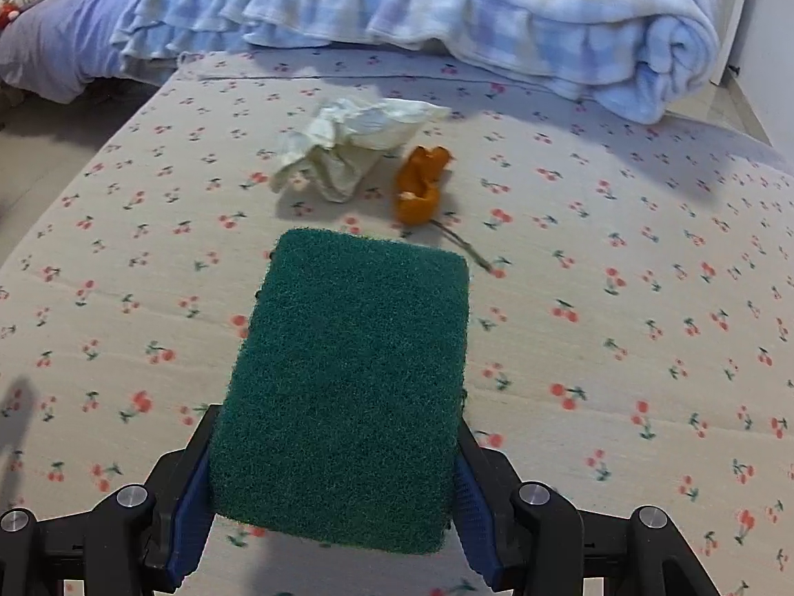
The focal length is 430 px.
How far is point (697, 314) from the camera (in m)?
0.178
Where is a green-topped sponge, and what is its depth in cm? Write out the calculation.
Position in the image: (353, 394)
Edge pixels: (232, 374), (462, 404)
Span in the image = sqrt((462 - 232)^2 + (404 - 374)^2) = 232 px
Actual span ≈ 5.7 cm
Distance from the camera = focal length * actual span / span in the image = 430 * 5.7 / 232 = 10.6 cm
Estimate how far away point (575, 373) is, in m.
0.172
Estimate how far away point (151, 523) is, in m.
0.069
